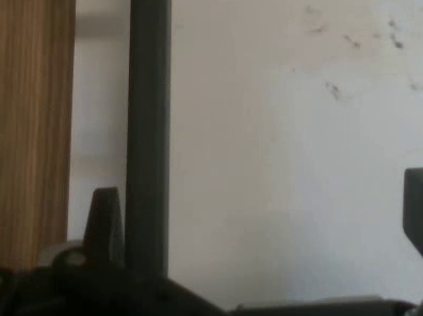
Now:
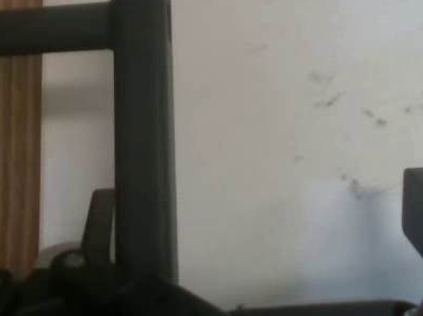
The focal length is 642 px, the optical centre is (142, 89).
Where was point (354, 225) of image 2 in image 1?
[331, 119]
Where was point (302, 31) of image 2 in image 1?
out of view
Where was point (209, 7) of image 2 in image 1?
out of view
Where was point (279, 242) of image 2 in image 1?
[275, 131]
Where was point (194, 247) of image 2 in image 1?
[211, 135]
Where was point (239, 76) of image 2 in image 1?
[250, 9]
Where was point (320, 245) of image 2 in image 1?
[305, 134]
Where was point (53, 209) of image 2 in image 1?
[104, 106]
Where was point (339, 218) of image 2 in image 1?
[321, 115]
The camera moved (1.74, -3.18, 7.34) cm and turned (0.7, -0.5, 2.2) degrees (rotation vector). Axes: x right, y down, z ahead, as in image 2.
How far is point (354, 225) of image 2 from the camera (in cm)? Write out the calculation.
Match in image 1: (331, 119)
Lens distortion: small
With the camera's turn undone = (331, 119) rotated by (-0.7, 0.5, -2.2) degrees = (338, 120)
Parallax in y = 120 - 225 = -105 px
Pixels from centre = 120 - 89 = 31 px
Depth = (focal length * move down - pixels from centre * move ahead) / parallax = (642 * (-3.18) - 31 * 7.34) / (-105) = (-2041.56 - 227.54) / (-105) = -2269.1 / (-105) = 21.6 cm
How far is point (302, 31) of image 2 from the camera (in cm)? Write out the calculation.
Match in image 1: out of view, so can't triangulate
Depth ≈ 23.2 cm
